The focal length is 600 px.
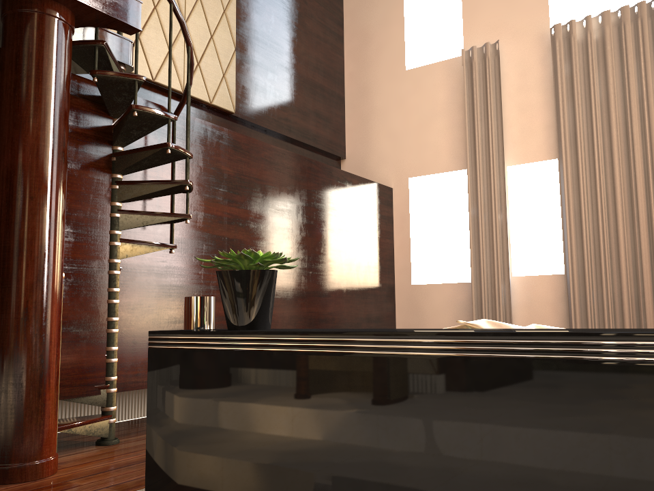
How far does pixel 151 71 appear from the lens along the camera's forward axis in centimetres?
459

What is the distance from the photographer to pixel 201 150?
419 cm

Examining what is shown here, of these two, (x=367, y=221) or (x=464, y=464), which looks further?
(x=367, y=221)

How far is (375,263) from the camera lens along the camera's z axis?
239 inches

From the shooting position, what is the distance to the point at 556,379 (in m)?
0.99

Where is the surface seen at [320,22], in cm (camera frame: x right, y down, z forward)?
(-7, -245, 666)

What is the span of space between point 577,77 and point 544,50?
1.61ft

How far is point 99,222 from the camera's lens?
11.4 ft

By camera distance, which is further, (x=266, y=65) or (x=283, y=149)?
(x=266, y=65)

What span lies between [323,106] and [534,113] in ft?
7.24

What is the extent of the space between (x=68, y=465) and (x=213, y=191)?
2008 millimetres

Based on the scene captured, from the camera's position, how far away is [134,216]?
360cm

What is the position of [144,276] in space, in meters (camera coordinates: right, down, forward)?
(-1.11, 0.19, 3.70)

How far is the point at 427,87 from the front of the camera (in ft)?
20.9

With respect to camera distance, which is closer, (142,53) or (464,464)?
(464,464)

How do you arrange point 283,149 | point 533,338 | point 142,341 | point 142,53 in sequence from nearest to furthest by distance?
point 533,338 → point 142,341 → point 142,53 → point 283,149

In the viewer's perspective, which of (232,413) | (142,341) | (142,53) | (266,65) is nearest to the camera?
(232,413)

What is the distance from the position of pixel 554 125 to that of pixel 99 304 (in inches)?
169

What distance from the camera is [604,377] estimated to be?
95cm

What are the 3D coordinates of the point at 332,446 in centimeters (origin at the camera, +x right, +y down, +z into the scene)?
(1, 41, 122)

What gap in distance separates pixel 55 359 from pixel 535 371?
2422mm

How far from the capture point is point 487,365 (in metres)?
1.06

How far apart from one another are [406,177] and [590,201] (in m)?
1.89
